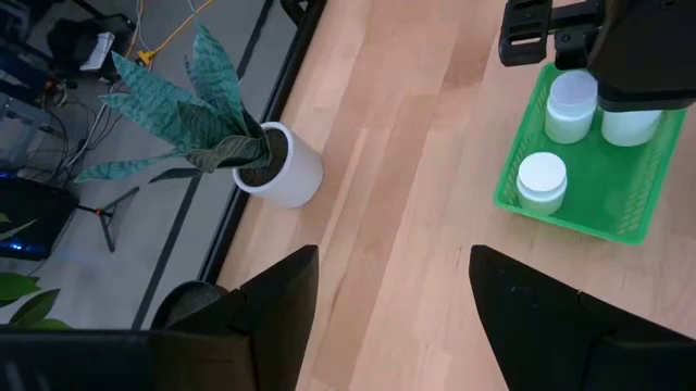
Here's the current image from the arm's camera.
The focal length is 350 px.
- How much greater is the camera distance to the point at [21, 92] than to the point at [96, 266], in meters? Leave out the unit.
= 0.68
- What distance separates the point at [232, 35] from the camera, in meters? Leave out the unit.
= 2.34
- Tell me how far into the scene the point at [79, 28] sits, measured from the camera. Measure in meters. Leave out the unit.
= 2.81
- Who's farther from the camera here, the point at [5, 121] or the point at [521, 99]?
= point at [5, 121]
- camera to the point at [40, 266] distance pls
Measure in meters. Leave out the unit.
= 2.32
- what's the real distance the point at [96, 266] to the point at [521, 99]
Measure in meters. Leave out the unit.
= 2.43
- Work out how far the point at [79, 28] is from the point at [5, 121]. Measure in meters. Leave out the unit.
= 0.91
